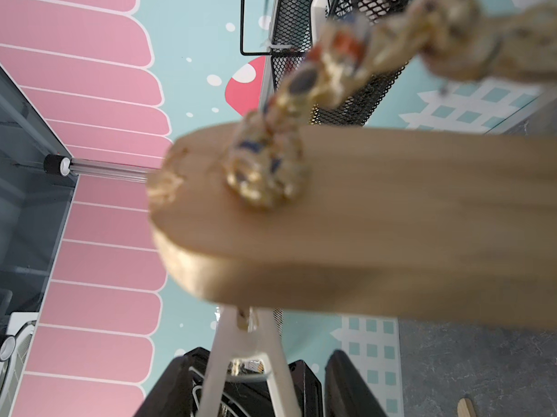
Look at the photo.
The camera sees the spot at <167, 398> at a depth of 7.3 centimetres.
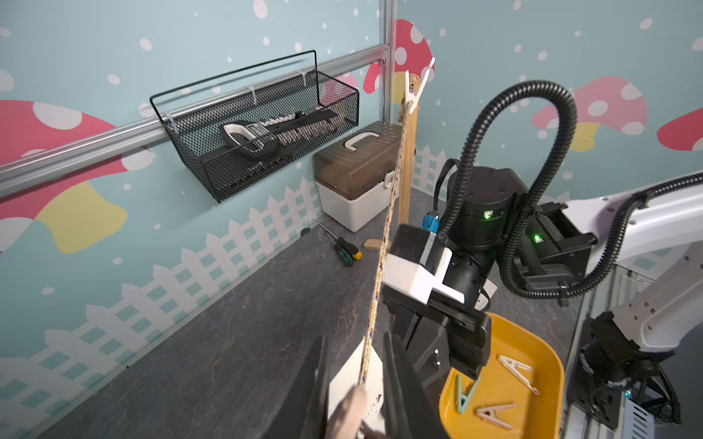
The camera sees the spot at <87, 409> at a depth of 49.3 centimetres.
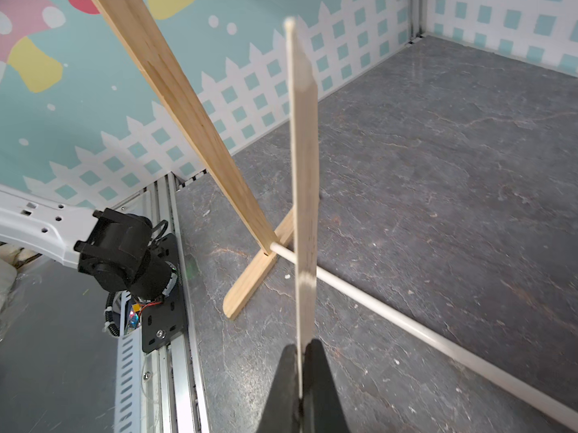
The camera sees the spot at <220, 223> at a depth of 51.8 centimetres.
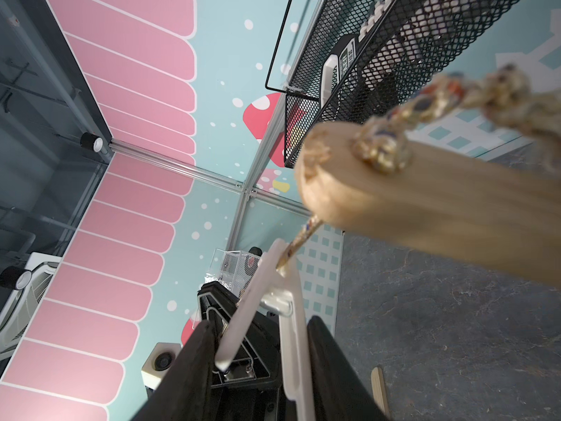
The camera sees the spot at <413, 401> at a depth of 51.9 centimetres.
